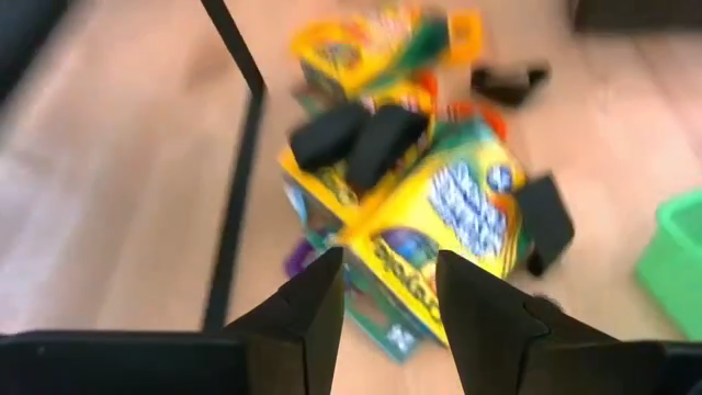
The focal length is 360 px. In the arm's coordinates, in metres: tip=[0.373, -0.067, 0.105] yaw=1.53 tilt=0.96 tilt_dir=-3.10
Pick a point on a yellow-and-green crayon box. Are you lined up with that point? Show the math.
Yellow-and-green crayon box: at (450, 210)
Going straight down, the gripper lands at: (395, 336)
Error right in the image ≈ 0.030 m
Error up in the image ≈ 0.045 m
Image right, in the arm's axes = (cos(yaw), sin(yaw)) = (cos(1.53), sin(1.53)) = (0.041, 0.999)
Image up, in the arm's axes = (-sin(yaw), cos(yaw)) = (-0.999, 0.041)
Move = error right × image right + error up × image up = 0.030 × (0.041, 0.999) + 0.045 × (-0.999, 0.041) = (-0.044, 0.032) m
New position = tip + move = (0.373, -0.067) + (-0.044, 0.032) = (0.329, -0.035) m
Length of the move = √((-0.044)² + 0.032²) = 0.054 m
Lined up (within 0.02 m)? 0.054 ≥ 0.02, so no
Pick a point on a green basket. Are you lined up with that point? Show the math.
Green basket: at (669, 268)
Going straight down, the gripper lands at: (395, 336)
Error right in the image ≈ 0.128 m
Error up in the image ≈ 0.020 m
Image right, in the arm's axes = (cos(yaw), sin(yaw)) = (cos(1.53), sin(1.53)) = (0.041, 0.999)
Image up, in the arm's axes = (-sin(yaw), cos(yaw)) = (-0.999, 0.041)
Move = error right × image right + error up × image up = 0.128 × (0.041, 0.999) + 0.020 × (-0.999, 0.041) = (-0.015, 0.129) m
New position = tip + move = (0.373, -0.067) + (-0.015, 0.129) = (0.358, 0.062) m
Length of the move = √((-0.015)² + 0.129²) = 0.130 m
Lined up (within 0.02 m)? 0.130 ≥ 0.02, so no
